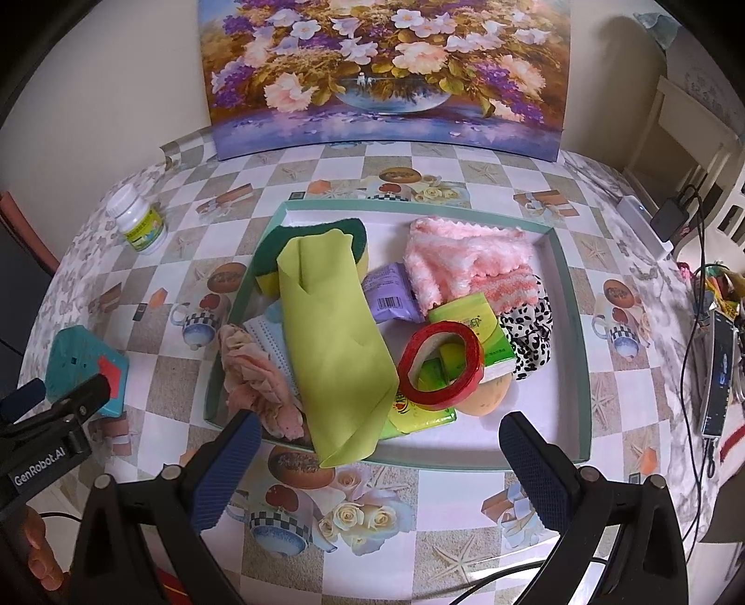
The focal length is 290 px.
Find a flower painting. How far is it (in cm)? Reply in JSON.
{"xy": [423, 89], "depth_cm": 30.9}
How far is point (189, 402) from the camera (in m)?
0.22
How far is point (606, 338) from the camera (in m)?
0.23
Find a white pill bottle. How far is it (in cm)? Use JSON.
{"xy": [143, 227], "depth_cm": 26.9}
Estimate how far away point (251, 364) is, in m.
0.16
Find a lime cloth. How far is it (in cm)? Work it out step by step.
Location: (342, 364)
Endpoints: (290, 359), (380, 334)
Span in pixels = √((380 - 290)² + (359 - 334)²) = 93 px
Physical span ≈ 6.2 cm
Distance = focal length × physical span / span in pixels = 290 × 6.2 / 93 = 19.3 cm
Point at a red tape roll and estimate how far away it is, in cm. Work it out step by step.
Location: (428, 339)
Endpoints: (417, 404), (467, 326)
Span in pixels = √((467 - 417)² + (404 - 326)²) = 93 px
Physical span ≈ 5.7 cm
Distance = focal length × physical span / span in pixels = 290 × 5.7 / 93 = 17.8 cm
